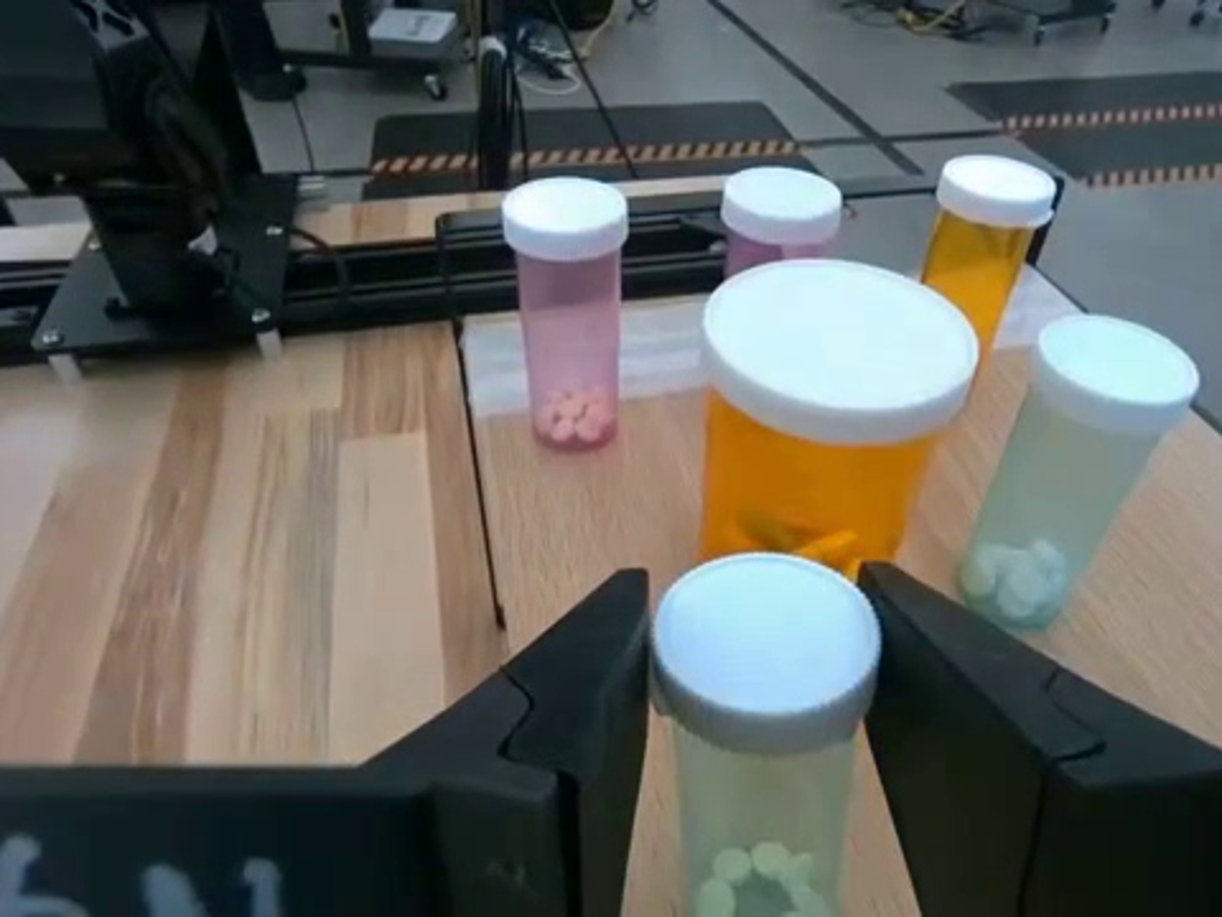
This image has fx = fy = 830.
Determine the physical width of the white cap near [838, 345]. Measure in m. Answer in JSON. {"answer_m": 0.044}
